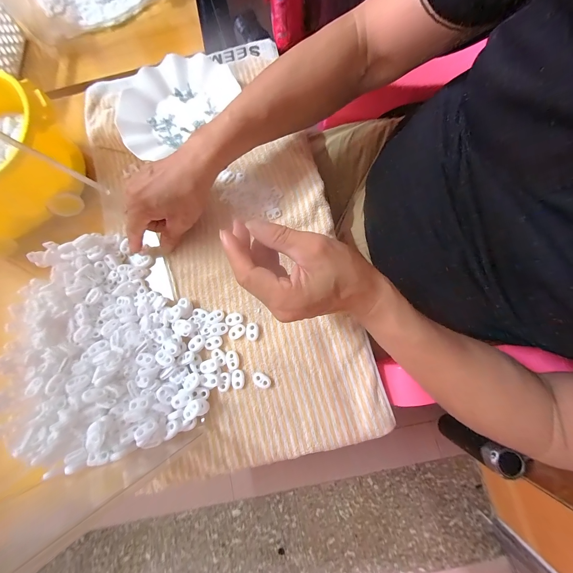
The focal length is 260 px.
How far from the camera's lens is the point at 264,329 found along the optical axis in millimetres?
323

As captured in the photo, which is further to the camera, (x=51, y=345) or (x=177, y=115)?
(x=177, y=115)

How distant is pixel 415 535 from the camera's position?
0.680m

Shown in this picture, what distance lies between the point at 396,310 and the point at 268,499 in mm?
818

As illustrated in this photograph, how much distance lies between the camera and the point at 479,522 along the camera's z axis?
2.222 feet

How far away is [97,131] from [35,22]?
0.270 metres

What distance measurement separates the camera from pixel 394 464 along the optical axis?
729 millimetres

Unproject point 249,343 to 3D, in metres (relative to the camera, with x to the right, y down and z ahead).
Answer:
(-0.047, 0.072, 0.321)

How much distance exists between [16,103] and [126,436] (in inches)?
18.14

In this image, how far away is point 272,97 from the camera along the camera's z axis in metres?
0.282

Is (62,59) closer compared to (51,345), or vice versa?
(51,345)

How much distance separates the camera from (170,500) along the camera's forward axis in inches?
27.96

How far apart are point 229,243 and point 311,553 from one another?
935 mm

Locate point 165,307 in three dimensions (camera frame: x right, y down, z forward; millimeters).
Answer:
(-152, 26, 322)

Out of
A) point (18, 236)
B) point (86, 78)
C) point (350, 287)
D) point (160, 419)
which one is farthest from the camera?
point (86, 78)

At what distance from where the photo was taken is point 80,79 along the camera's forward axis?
438 millimetres

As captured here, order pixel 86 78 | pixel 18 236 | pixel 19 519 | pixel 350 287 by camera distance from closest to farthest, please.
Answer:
pixel 350 287
pixel 18 236
pixel 86 78
pixel 19 519

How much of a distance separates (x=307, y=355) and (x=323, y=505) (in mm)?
671

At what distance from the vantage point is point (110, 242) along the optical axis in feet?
1.123

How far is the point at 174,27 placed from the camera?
455 mm

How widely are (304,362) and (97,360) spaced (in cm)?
23.4

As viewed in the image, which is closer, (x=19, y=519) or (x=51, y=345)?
(x=51, y=345)

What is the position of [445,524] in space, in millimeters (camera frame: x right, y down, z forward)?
(423, 633, 680)
